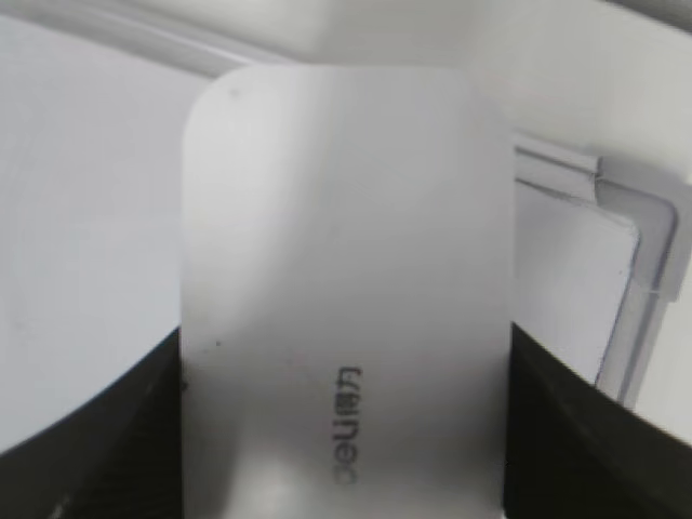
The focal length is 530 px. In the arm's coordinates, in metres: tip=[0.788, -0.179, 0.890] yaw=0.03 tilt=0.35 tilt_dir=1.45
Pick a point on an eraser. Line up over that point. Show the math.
Eraser: pixel (344, 293)
Where the gripper would land: (343, 351)
Offset right in the picture ≈ -0.001 m
Offset up in the picture ≈ 0.018 m
Picture right, in the arm's axes = (cos(yaw), sin(yaw)) = (cos(0.03), sin(0.03)) = (1.000, 0.030)
Picture up, in the arm's axes = (-sin(yaw), cos(yaw)) = (-0.030, 1.000)
Move = offset right × picture right + offset up × picture up = -0.001 × (1.000, 0.030) + 0.018 × (-0.030, 1.000) = (-0.002, 0.018) m
New position = tip + move = (0.788, -0.179) + (-0.002, 0.018) = (0.786, -0.161) m
Length of the move = √((-0.002)² + 0.018²) = 0.018 m
Already lined up (within 0.02 m)? 0.018 < 0.02, so yes
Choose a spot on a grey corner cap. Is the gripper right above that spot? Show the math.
Grey corner cap: pixel (656, 205)
Where the gripper would land: (343, 351)
Offset right in the picture ≈ 0.140 m
Offset up in the picture ≈ 0.030 m
Picture right, in the arm's axes = (cos(yaw), sin(yaw)) = (cos(0.03), sin(0.03)) = (1.000, 0.030)
Picture up, in the arm's axes = (-sin(yaw), cos(yaw)) = (-0.030, 1.000)
Move = offset right × picture right + offset up × picture up = 0.140 × (1.000, 0.030) + 0.030 × (-0.030, 1.000) = (0.139, 0.034) m
New position = tip + move = (0.788, -0.179) + (0.139, 0.034) = (0.927, -0.145) m
Length of the move = √(0.139² + 0.034²) = 0.143 m
Lined up (within 0.02 m)? 0.143 ≥ 0.02, so no
